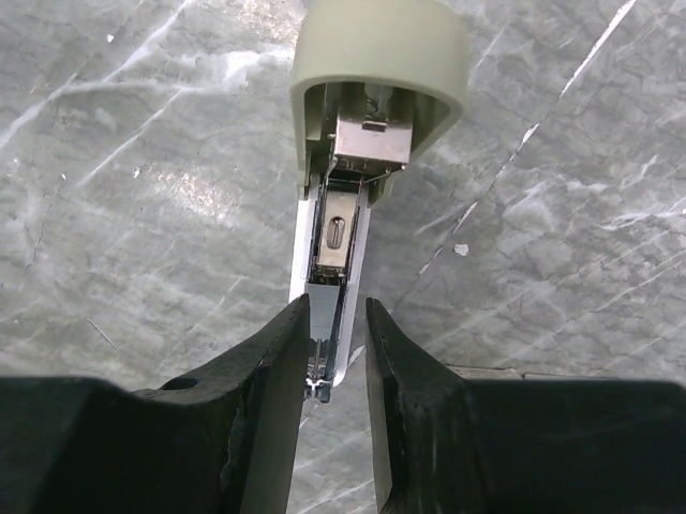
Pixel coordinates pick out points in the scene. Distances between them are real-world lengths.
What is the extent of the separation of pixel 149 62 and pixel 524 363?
21.5 centimetres

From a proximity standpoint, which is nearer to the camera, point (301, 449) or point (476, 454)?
point (476, 454)

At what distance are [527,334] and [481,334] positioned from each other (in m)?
0.023

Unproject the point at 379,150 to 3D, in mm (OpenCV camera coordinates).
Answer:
(5, -20, 79)

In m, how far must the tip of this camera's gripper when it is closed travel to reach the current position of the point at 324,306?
0.009

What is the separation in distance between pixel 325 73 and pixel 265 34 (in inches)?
4.55

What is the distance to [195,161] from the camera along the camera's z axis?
0.564 feet

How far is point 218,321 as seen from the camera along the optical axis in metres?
0.195

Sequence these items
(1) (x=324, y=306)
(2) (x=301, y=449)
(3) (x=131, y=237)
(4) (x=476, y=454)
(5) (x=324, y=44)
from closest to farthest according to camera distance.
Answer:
(4) (x=476, y=454), (5) (x=324, y=44), (1) (x=324, y=306), (3) (x=131, y=237), (2) (x=301, y=449)

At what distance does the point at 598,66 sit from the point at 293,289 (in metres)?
0.156

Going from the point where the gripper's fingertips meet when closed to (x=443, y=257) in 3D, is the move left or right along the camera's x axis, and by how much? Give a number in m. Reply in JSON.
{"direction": "right", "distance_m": 0.047}

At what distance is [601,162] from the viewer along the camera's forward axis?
0.599 feet

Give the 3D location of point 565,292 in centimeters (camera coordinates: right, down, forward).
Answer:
(10.3, 1.8, 20.2)

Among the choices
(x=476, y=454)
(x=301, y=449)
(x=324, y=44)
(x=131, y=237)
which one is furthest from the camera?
(x=301, y=449)

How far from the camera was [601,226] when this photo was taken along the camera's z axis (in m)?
0.192

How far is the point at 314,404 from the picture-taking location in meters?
0.212

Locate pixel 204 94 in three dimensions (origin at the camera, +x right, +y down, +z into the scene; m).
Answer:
(-0.058, -0.063, 0.165)

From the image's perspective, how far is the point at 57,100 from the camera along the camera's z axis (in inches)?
6.37

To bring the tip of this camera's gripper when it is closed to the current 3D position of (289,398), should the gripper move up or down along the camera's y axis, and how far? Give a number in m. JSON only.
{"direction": "down", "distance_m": 0.018}

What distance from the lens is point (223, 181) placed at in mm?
175

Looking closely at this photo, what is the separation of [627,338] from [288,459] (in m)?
0.188

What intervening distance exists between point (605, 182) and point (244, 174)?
0.515ft

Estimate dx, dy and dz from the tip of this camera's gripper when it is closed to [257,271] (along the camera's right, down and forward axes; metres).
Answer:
(-0.036, -0.011, 0.039)

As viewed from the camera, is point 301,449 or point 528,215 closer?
point 528,215

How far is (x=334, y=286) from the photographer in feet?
0.494

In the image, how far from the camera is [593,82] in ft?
0.565
